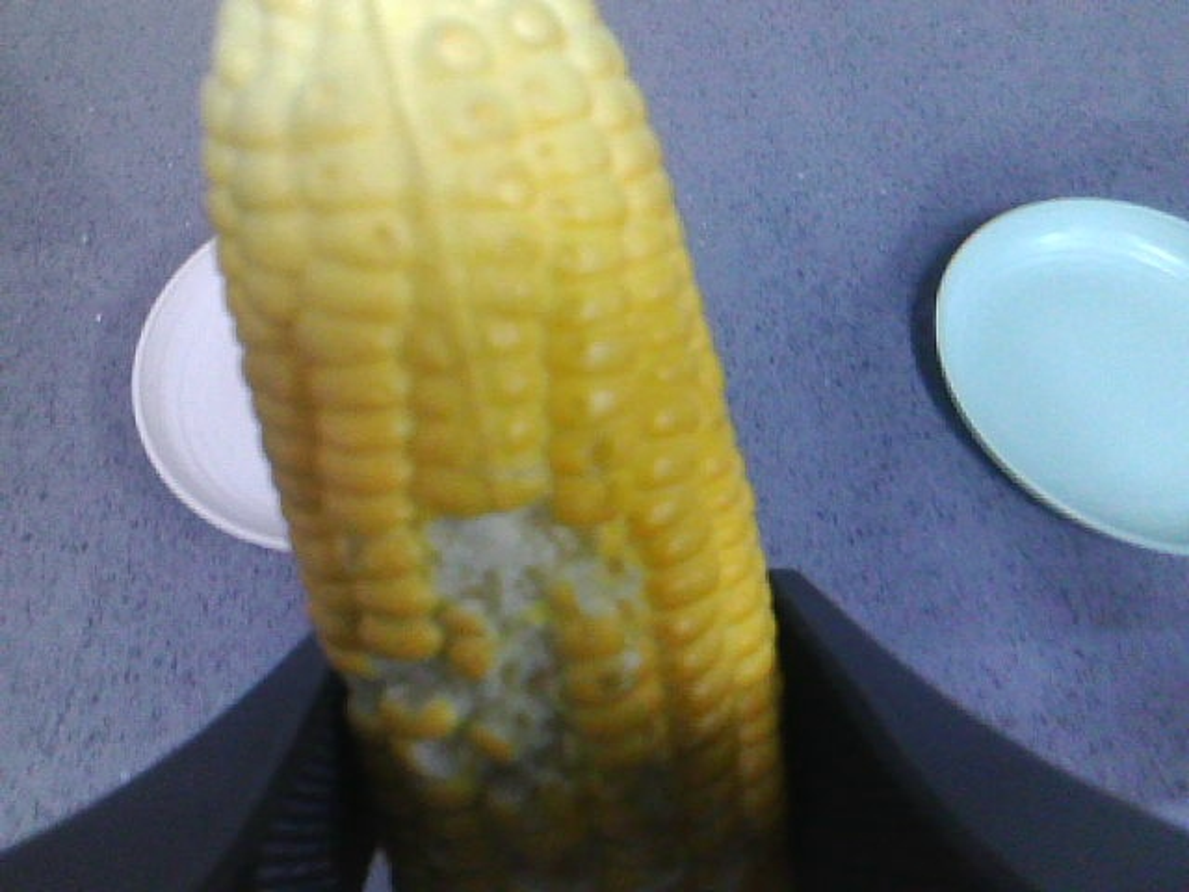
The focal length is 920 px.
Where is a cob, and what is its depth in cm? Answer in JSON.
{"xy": [480, 367], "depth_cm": 7.9}
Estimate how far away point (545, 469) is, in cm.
8.2
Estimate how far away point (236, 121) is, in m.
0.078
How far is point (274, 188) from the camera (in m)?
0.077
